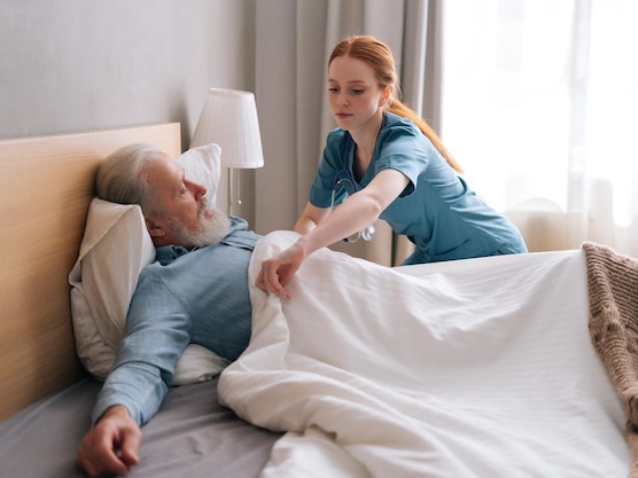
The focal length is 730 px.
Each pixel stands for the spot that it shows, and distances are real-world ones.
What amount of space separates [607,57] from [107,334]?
2.15m

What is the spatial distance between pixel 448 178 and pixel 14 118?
3.72 ft

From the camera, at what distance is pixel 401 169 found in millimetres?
1688

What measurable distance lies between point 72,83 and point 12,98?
0.78 feet

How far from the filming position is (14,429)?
1279mm

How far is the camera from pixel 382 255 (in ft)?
9.85

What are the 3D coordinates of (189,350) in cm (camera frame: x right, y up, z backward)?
(-27, -23, -151)

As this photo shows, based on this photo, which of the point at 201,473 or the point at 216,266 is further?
the point at 216,266

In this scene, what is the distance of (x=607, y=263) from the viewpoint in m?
1.51

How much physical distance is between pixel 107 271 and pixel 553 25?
6.73ft

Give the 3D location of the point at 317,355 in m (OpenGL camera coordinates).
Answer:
(0.00, -0.22, -1.37)

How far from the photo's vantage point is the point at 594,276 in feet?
4.81

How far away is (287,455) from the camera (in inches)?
43.1

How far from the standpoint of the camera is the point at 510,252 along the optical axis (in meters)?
2.11

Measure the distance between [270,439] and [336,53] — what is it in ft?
3.75

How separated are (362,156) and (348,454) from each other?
1102 mm

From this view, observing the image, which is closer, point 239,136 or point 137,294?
point 137,294

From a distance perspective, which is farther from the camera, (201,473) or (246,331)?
(246,331)

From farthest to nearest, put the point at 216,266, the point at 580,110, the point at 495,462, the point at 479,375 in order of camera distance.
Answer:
the point at 580,110 → the point at 216,266 → the point at 479,375 → the point at 495,462

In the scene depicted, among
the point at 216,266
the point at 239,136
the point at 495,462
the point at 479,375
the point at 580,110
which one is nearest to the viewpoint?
the point at 495,462

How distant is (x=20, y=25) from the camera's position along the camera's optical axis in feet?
4.75

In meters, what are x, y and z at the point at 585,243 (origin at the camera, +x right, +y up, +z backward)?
(0.58, -0.01, -1.59)

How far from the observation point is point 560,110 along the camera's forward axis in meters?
2.86
